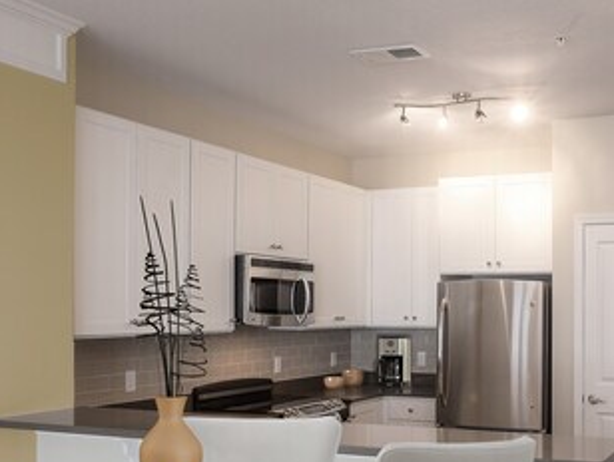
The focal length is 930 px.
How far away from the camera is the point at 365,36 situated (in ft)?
12.8

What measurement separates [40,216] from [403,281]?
3033 millimetres

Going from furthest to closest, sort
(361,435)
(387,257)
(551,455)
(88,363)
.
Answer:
(387,257) → (88,363) → (361,435) → (551,455)

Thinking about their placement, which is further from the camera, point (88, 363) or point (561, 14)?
point (88, 363)

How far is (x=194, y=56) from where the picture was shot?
14.1 ft

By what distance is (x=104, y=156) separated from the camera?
13.3 feet

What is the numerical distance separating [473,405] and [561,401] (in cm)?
53

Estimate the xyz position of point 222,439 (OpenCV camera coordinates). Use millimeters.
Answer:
(-250, 619, 2752)

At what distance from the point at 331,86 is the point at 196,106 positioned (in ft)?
2.80

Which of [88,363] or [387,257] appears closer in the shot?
[88,363]

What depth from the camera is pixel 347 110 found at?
5233 mm

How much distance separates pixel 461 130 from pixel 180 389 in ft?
7.58

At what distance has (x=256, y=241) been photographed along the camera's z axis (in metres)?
5.10

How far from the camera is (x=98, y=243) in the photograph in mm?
3970

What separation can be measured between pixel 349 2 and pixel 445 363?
2.66 meters

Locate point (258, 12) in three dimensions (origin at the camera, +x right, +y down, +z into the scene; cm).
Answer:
(-18, -83, 366)

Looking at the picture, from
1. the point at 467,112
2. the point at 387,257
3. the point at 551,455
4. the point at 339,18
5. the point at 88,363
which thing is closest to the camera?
the point at 551,455

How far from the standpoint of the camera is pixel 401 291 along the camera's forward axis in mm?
6166

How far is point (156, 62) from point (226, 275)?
1.11 meters

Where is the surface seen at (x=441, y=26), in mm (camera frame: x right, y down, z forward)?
(540, -810, 3732)

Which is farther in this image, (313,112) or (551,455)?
(313,112)

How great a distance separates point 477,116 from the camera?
5013 mm

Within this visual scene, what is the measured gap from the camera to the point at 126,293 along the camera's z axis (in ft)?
13.4
